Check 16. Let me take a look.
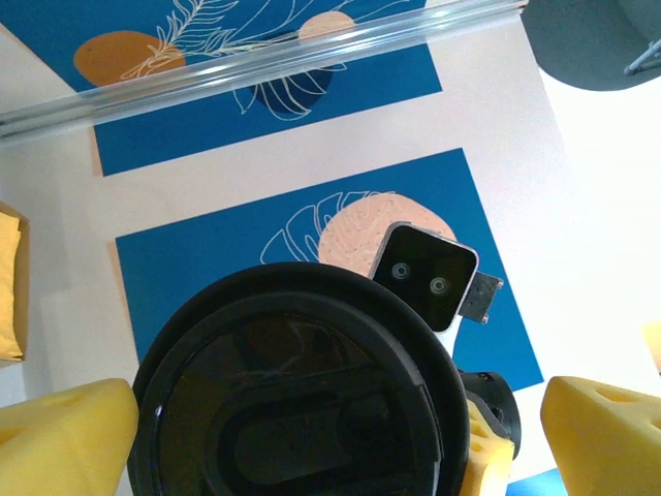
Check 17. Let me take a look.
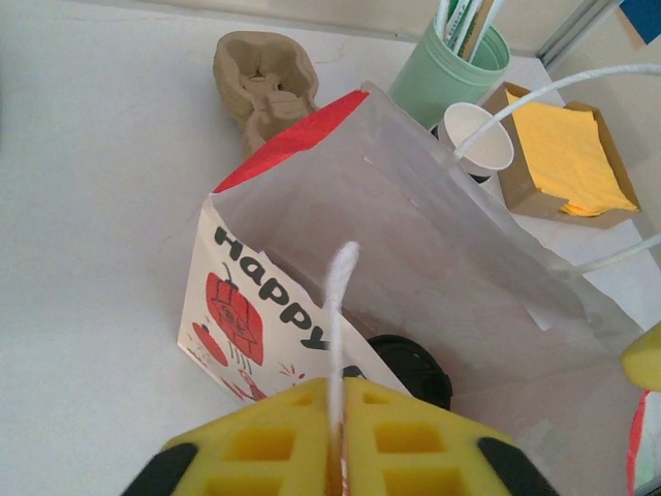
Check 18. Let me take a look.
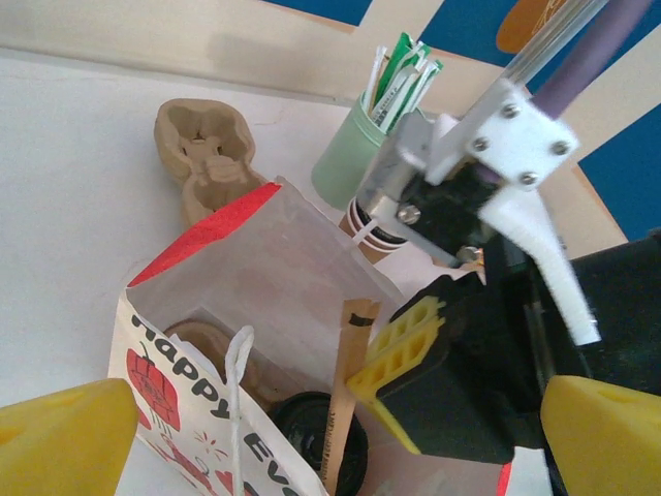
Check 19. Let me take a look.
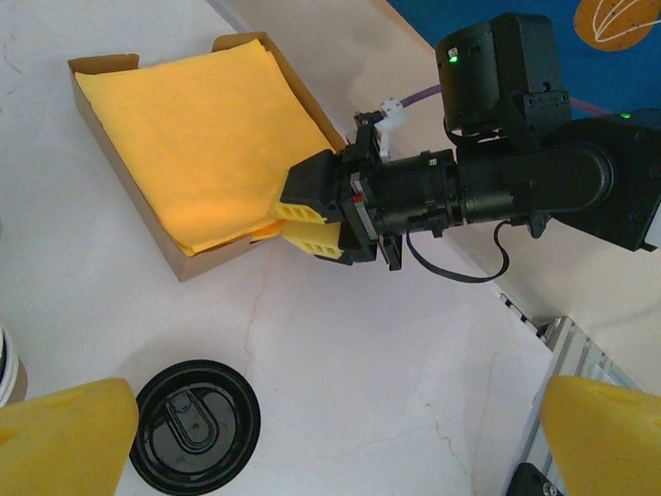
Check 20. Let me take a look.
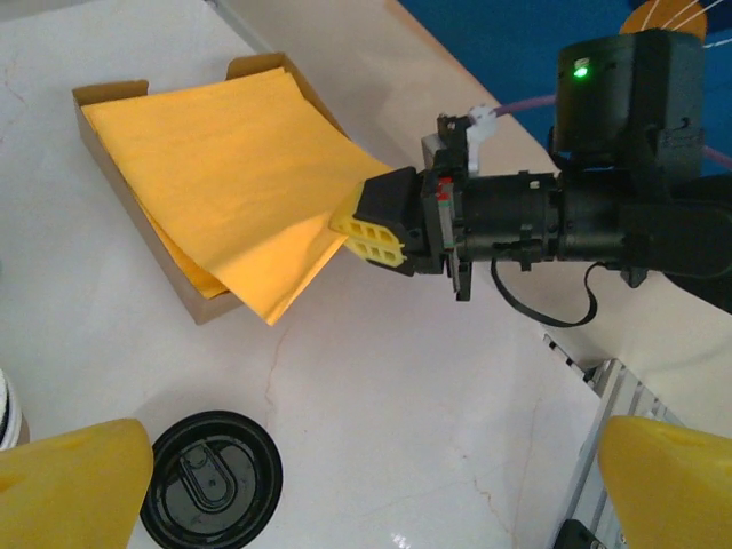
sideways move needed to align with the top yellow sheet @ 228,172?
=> Left by 12.7 centimetres
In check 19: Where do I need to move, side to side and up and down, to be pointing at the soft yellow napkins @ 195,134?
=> Left by 13.3 centimetres and up by 0.2 centimetres
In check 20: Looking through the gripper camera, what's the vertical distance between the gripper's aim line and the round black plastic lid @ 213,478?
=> Down by 18.6 centimetres
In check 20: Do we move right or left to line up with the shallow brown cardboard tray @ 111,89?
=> Left
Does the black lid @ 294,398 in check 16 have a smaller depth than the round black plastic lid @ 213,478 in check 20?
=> Yes
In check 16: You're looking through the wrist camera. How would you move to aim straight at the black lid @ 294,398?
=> Left by 0.9 centimetres and up by 0.7 centimetres
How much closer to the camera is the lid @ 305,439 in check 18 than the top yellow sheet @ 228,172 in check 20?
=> 9.5 centimetres
